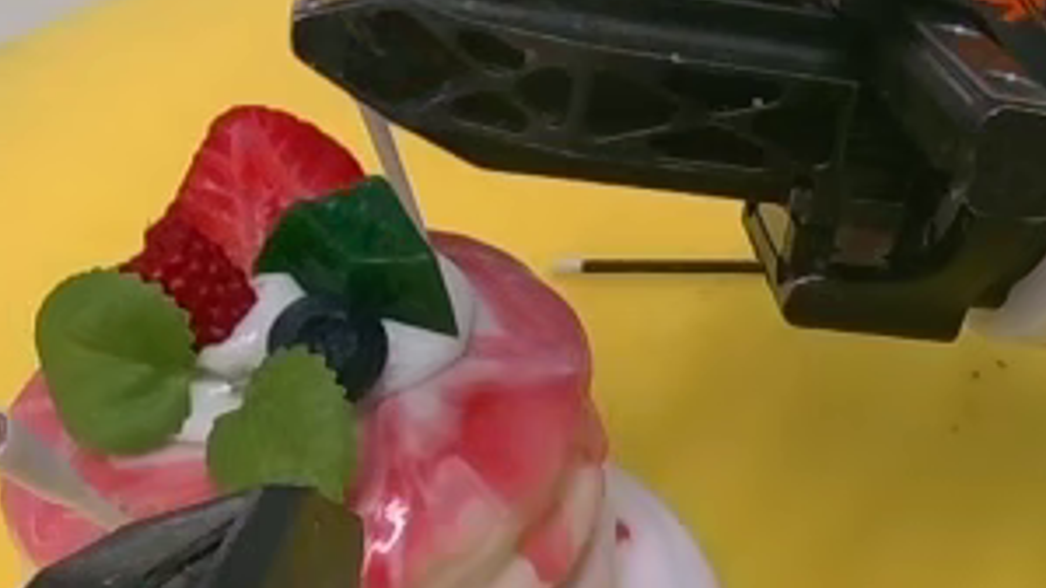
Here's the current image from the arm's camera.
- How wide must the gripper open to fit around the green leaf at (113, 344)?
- ~0.8 inches
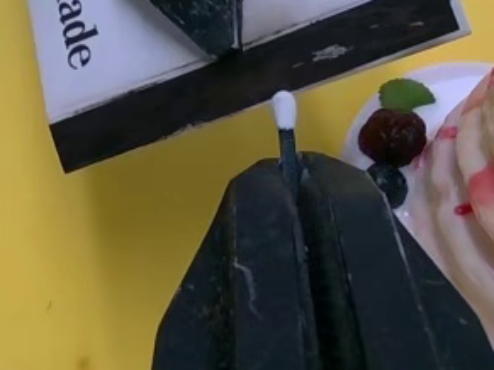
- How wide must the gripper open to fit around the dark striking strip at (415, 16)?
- ~0.4 inches
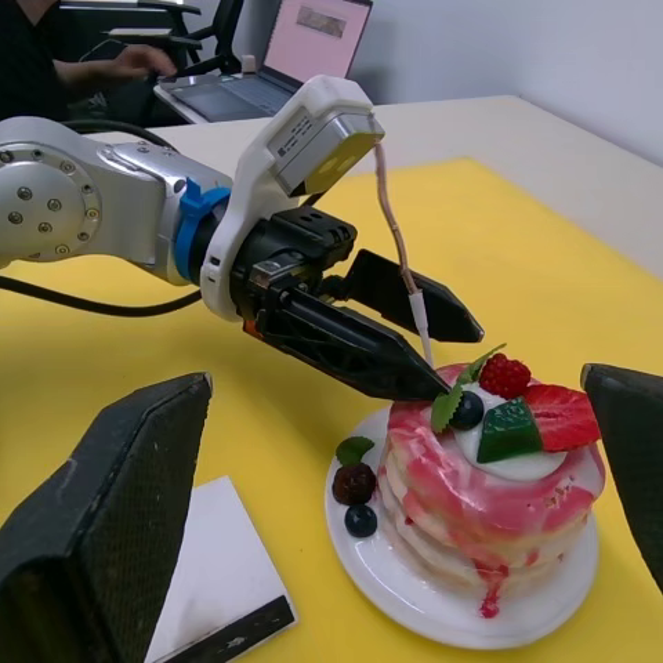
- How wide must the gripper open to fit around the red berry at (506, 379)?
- ~0.7 inches
